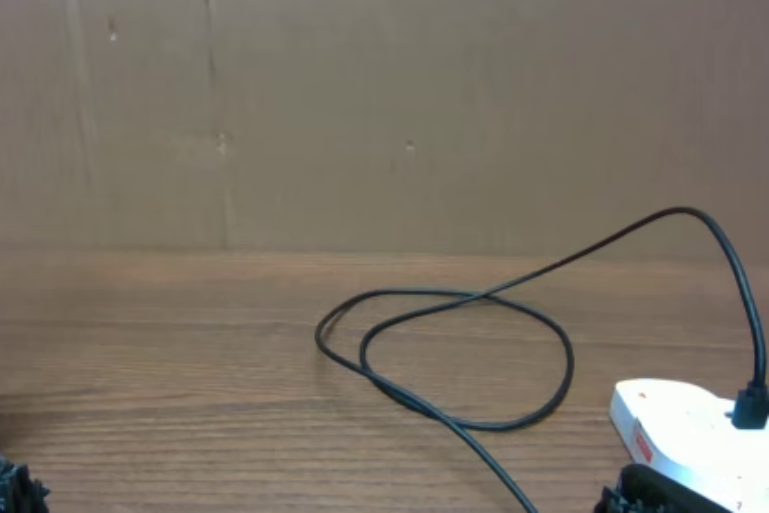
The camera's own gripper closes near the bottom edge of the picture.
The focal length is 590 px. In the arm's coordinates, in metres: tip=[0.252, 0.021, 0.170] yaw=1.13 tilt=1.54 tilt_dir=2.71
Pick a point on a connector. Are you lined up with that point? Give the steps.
Connector: at (755, 399)
Where the gripper would land if it went straight down: below the picture
Gap right in the picture ~ 0.202 m
Gap up in the picture ~ 0.158 m
Picture right, in the arm's axes = (cos(yaw), sin(yaw)) = (cos(1.13), sin(1.13)) = (0.427, 0.904)
Picture up, in the arm's axes = (-sin(yaw), cos(yaw)) = (-0.904, 0.427)
Move = gap right * picture right + gap up * picture up = 0.202 * (0.427, 0.904) + 0.158 * (-0.904, 0.427) = (-0.057, 0.250) m
New position = tip + move = (0.252, 0.021) + (-0.057, 0.250) = (0.195, 0.271) m
Distance to move = sqrt((-0.057)**2 + 0.250**2) = 0.256 m
Lined up (within 0.02 m)? 0.256 >= 0.02, so no
